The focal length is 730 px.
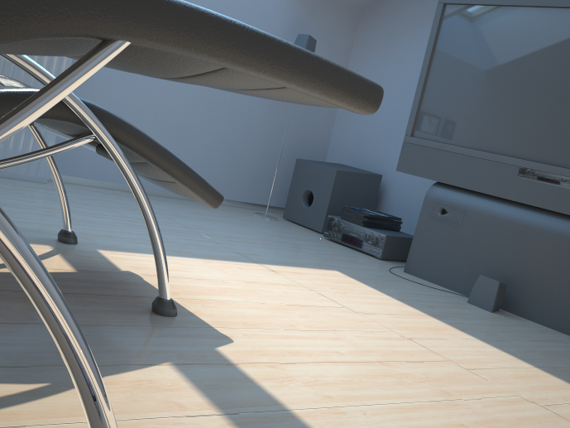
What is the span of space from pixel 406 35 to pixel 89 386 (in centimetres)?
429

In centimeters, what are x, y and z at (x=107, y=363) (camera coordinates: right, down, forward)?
(-39, 33, 160)

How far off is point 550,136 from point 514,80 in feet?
1.11

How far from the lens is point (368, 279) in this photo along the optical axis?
11.2 feet

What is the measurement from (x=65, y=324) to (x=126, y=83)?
11.7ft

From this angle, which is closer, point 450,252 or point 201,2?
point 450,252

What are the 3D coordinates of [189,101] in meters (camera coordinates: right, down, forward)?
(-0.59, -0.70, 4.48)

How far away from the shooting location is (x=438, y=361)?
2.30 meters

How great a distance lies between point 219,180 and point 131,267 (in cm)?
228

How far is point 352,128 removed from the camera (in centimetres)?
509

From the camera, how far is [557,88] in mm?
3409

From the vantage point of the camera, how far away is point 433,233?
3756mm

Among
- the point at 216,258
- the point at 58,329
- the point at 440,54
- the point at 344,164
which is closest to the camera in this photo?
the point at 58,329

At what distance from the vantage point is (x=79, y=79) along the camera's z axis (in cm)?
83

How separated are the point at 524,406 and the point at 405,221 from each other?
2.62 metres

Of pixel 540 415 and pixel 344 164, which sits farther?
pixel 344 164

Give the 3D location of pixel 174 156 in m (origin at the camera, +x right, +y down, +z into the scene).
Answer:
(-0.31, -0.16, 2.05)

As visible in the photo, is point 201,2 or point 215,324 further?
point 201,2

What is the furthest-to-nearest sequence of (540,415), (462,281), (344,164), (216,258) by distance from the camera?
1. (344,164)
2. (462,281)
3. (216,258)
4. (540,415)

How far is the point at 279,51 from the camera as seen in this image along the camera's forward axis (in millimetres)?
991

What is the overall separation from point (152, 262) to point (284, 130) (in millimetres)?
2464

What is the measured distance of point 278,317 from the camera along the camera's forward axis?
7.69 ft

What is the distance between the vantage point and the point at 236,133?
4.75 metres
